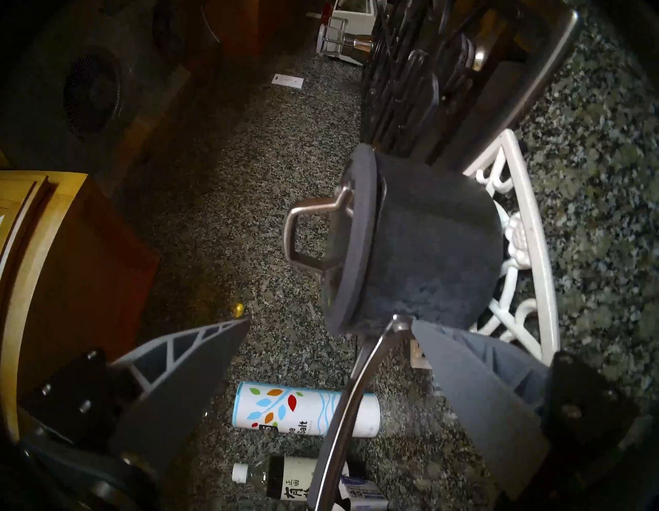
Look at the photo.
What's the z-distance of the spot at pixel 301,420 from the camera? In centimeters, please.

33.2cm

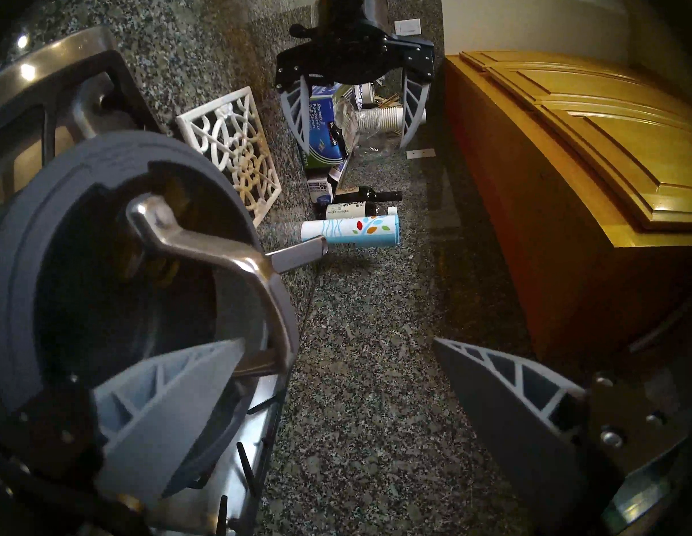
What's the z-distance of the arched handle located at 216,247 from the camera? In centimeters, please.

9.4cm

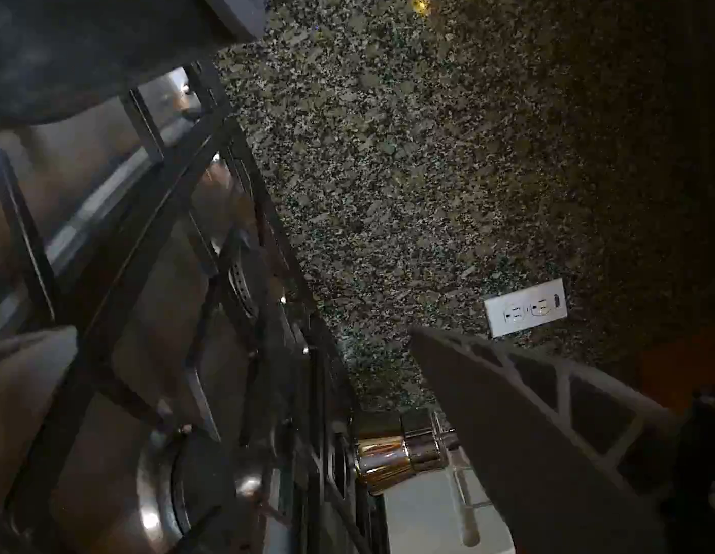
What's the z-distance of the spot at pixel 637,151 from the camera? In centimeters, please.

65.0cm

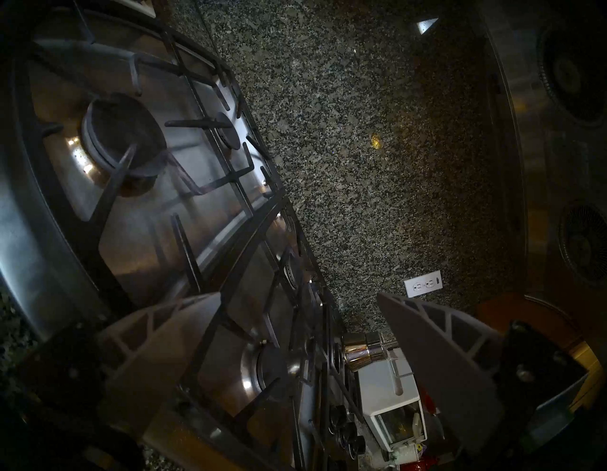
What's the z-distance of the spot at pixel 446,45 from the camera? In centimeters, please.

43.6cm

